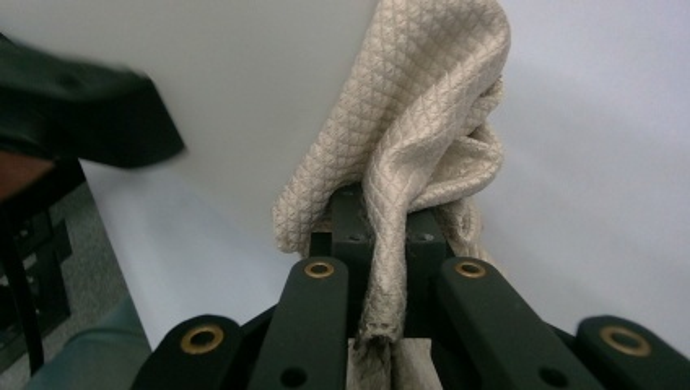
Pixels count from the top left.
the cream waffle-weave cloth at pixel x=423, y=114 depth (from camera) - 8 centimeters
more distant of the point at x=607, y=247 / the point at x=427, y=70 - the point at x=607, y=247
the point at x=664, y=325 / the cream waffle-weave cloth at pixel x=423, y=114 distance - 10 centimeters
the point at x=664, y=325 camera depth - 10 centimeters
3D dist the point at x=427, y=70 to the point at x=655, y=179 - 10 centimeters
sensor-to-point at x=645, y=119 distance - 14 centimeters
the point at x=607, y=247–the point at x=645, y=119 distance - 6 centimeters
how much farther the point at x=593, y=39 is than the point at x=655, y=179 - 4 centimeters
